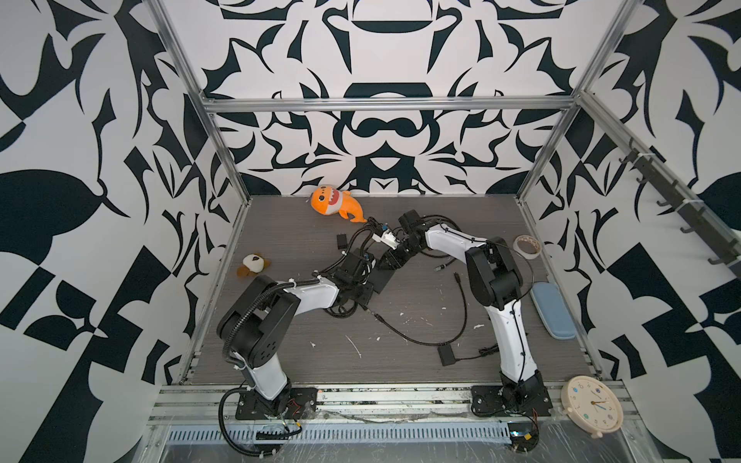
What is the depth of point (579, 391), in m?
0.751
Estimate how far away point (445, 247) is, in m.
0.720
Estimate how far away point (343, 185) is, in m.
1.244
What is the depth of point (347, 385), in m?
0.789
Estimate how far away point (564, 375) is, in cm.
80.1
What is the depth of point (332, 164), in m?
1.165
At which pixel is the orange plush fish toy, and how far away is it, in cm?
(327, 200), 110.6 cm
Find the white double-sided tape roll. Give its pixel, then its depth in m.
(528, 247), 1.078 m
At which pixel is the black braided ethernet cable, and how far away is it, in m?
(382, 321), 0.897 m
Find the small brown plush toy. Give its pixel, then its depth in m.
(253, 263), 0.997 m
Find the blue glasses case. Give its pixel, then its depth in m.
(554, 311), 0.899 m
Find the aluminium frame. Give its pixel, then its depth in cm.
(603, 386), 75.3 cm
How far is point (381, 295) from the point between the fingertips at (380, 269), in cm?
9.0
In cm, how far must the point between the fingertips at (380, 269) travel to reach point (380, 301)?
11.5
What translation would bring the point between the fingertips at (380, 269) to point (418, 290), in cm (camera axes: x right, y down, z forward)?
12.3, 6.5, -3.6
